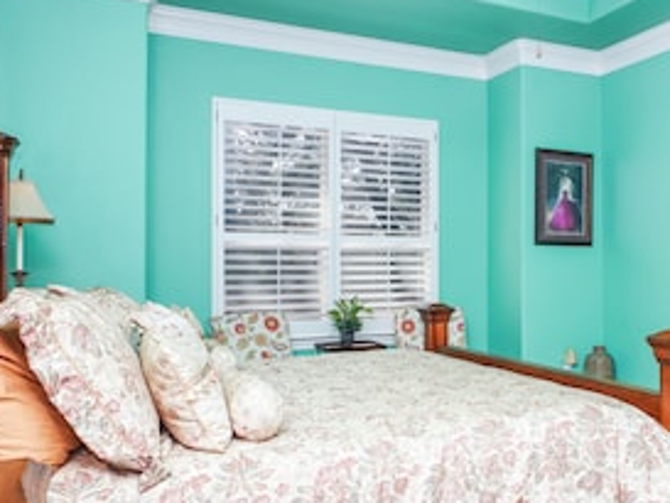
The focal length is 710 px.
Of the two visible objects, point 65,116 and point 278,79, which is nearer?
point 65,116

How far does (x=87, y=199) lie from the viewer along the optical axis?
4.25m

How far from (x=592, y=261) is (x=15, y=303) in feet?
15.2

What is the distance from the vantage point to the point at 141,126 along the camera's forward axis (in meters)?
4.34

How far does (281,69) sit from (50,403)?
3867 millimetres

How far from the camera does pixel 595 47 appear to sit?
5312mm

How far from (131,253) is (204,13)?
1787 millimetres

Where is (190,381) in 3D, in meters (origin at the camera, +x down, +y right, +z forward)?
(0.33, -0.35, 1.85)

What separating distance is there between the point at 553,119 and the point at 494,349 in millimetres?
1887

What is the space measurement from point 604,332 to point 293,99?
3.00 metres

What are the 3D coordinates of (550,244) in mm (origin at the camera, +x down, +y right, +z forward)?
(-57, 1688, 5253)

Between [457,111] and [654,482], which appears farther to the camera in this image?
[457,111]

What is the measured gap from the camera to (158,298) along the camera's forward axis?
490 centimetres

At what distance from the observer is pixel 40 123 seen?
419 cm

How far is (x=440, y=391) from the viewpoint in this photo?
2460mm

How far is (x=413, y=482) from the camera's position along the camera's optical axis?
1.88 meters

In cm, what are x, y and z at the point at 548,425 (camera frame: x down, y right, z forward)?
(52, 65, 203)

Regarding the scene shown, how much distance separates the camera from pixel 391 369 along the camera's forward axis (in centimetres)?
305

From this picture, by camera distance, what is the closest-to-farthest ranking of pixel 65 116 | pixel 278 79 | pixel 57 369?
1. pixel 57 369
2. pixel 65 116
3. pixel 278 79

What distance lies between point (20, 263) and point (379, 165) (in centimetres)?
253

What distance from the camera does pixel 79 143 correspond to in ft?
13.9

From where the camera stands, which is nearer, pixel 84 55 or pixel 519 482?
pixel 519 482

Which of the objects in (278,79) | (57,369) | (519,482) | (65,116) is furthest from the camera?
(278,79)
